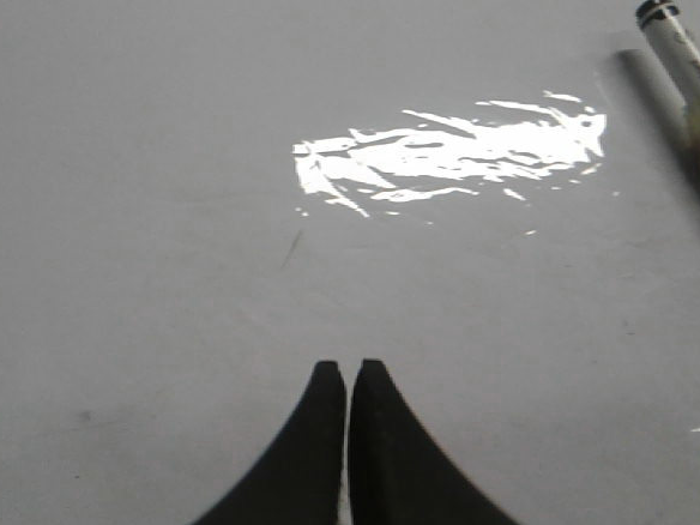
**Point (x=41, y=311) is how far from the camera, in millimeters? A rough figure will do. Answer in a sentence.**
The estimated depth of point (x=41, y=311) from the camera is 202 millimeters.

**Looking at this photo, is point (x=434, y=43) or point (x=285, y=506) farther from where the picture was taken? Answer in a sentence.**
Of point (x=434, y=43) and point (x=285, y=506), the one farther from the camera is point (x=434, y=43).

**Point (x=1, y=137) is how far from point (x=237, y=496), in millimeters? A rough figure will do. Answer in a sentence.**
The Euclidean distance from point (x=237, y=496) to point (x=1, y=137) measures 204 millimeters.

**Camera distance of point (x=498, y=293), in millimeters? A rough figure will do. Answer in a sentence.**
The depth of point (x=498, y=293) is 215 millimeters.

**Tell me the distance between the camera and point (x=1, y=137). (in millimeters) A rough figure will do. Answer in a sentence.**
The camera sees point (x=1, y=137) at a depth of 221 millimeters.

